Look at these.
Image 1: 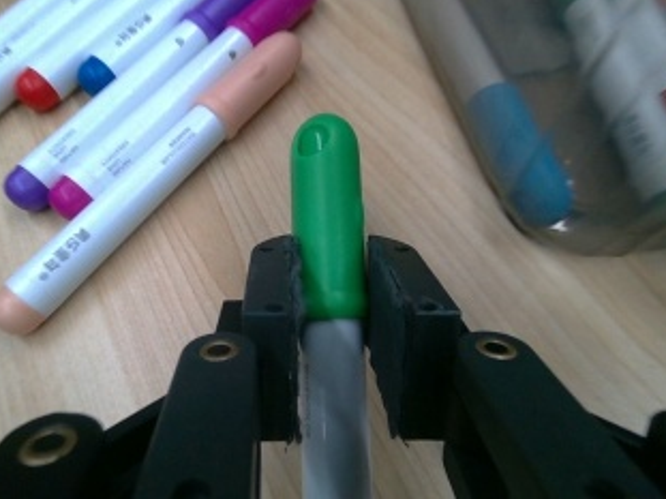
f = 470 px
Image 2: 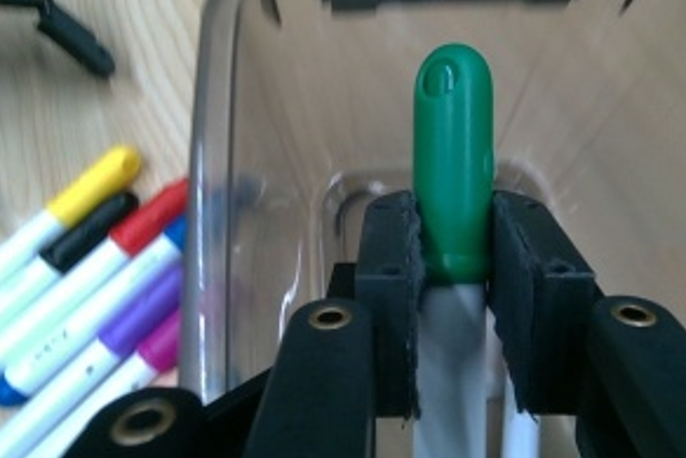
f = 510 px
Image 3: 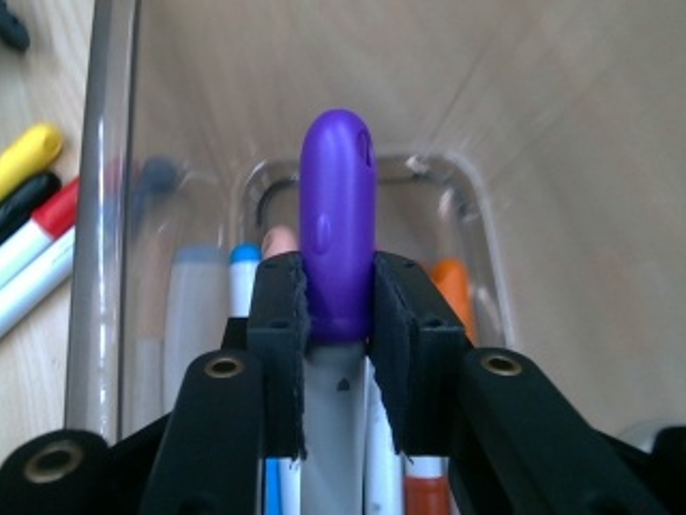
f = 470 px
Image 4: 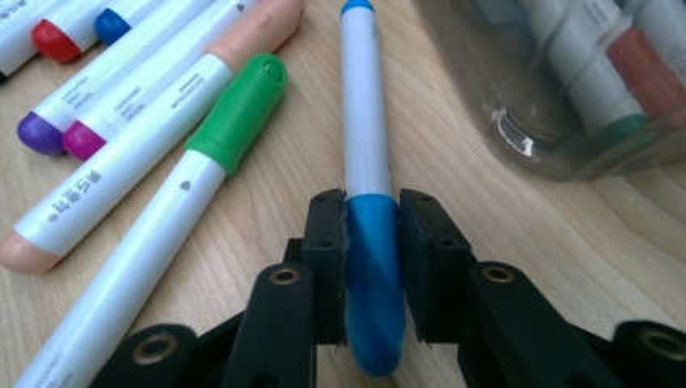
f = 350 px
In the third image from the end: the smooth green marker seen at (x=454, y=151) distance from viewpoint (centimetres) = 10
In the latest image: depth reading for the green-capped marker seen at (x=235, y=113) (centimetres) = 12
